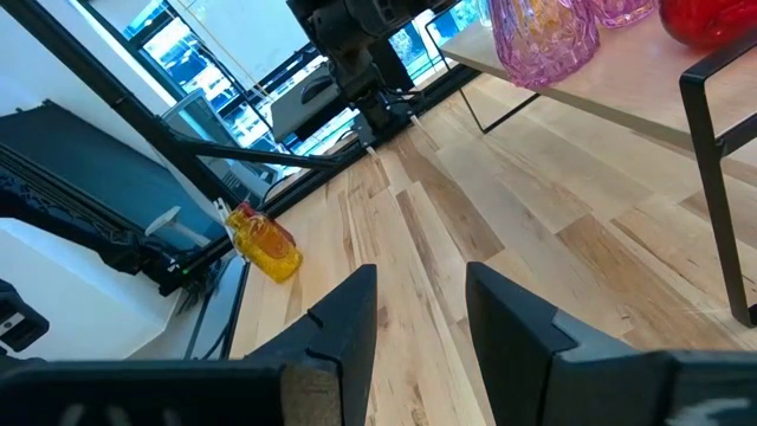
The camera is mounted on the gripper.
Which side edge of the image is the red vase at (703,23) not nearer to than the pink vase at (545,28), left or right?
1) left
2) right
1
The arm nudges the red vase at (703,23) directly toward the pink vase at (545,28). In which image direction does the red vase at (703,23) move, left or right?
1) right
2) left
2
